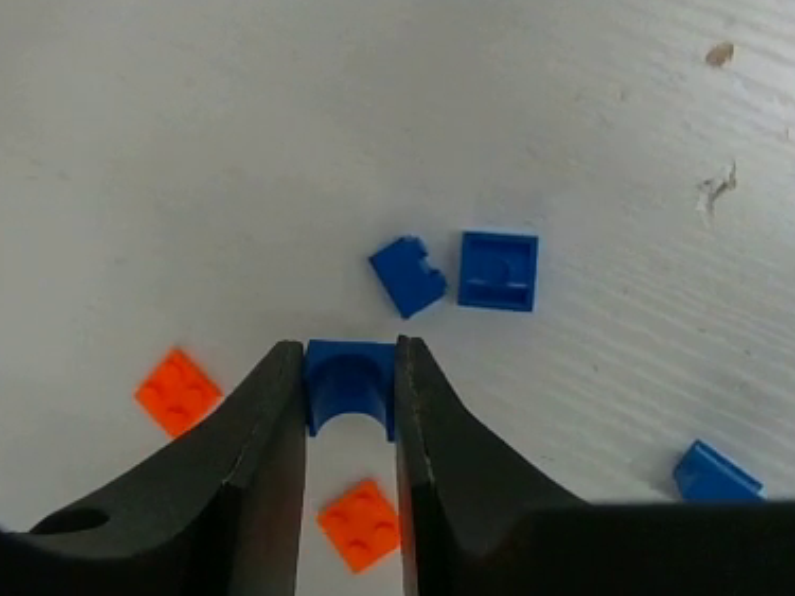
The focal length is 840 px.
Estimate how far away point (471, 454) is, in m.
0.091
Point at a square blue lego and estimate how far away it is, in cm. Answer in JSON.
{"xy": [499, 270], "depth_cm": 17.6}
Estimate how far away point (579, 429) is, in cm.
18.0
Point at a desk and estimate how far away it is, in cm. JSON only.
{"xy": [18, 54], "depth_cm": 20.6}
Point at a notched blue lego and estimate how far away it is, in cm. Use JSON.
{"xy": [408, 274], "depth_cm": 18.3}
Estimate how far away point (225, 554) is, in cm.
6.6
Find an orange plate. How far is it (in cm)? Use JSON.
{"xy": [181, 389], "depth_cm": 20.0}
